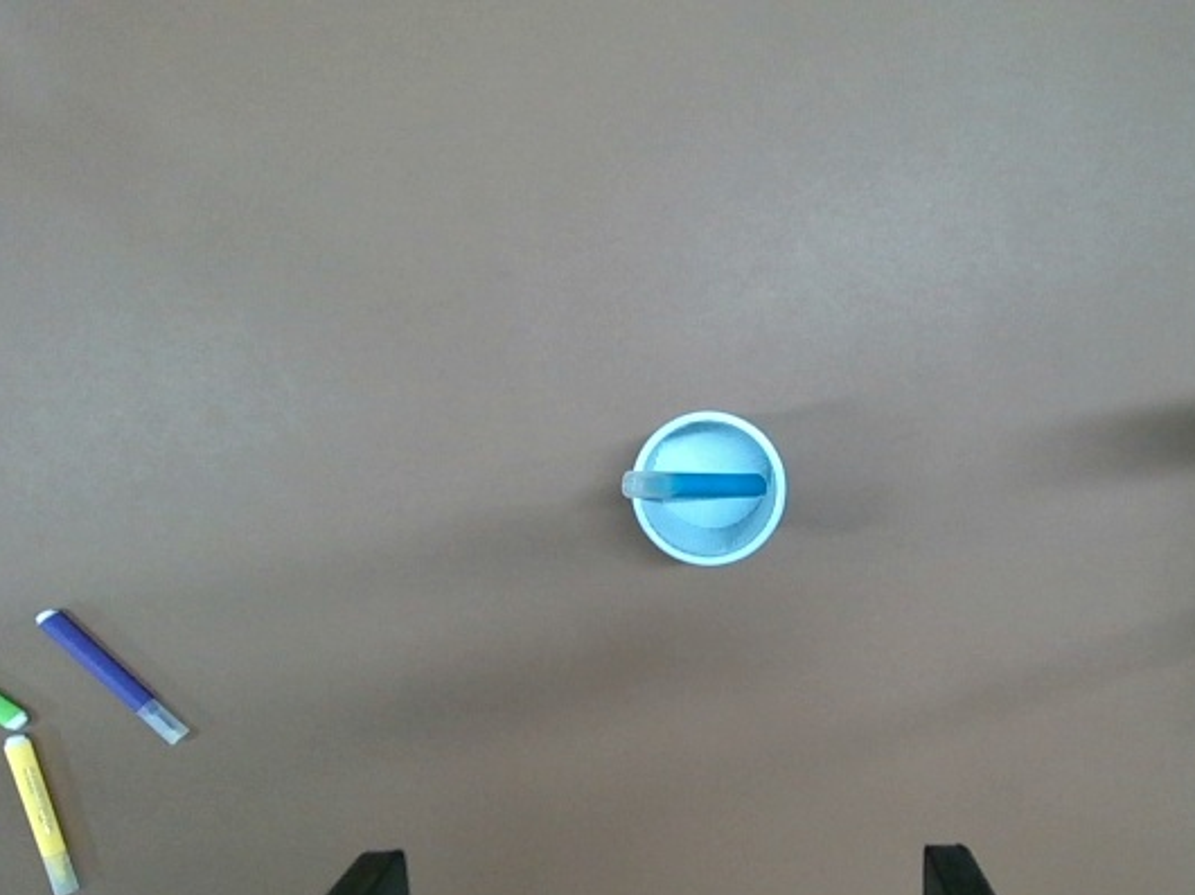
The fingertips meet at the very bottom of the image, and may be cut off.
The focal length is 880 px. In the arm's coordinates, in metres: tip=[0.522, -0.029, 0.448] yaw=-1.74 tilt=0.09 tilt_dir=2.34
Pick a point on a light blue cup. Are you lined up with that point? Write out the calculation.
Light blue cup: pixel (711, 530)
Spot straight below the gripper: (737, 509)
Error right in the image ~ -0.017 m
Error up in the image ~ -0.013 m
Image right, in the arm's axes = (cos(yaw), sin(yaw)) = (cos(-1.74), sin(-1.74)) = (-0.168, -0.986)
Image up, in the arm's axes = (-sin(yaw), cos(yaw)) = (0.986, -0.168)
Move = error right * image right + error up * image up = -0.017 * (-0.168, -0.986) + (-0.013) * (0.986, -0.168) = (-0.010, 0.019) m
Goal = tip + move = (0.522, -0.029) + (-0.010, 0.019) = (0.512, -0.010) m
Distance to move = sqrt((-0.010)**2 + 0.019**2) = 0.021 m
Lined up (within 0.02 m)? 0.021 >= 0.02, so no
